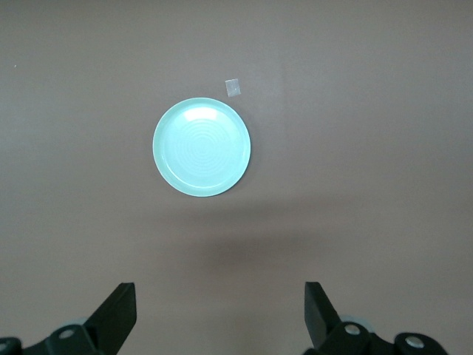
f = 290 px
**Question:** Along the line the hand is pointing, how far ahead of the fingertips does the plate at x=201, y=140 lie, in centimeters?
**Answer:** Still 38.3 centimeters.

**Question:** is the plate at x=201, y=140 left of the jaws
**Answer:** Yes

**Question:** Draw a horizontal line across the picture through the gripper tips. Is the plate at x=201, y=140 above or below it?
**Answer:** The plate at x=201, y=140 appears above the gripper tips in the picture.

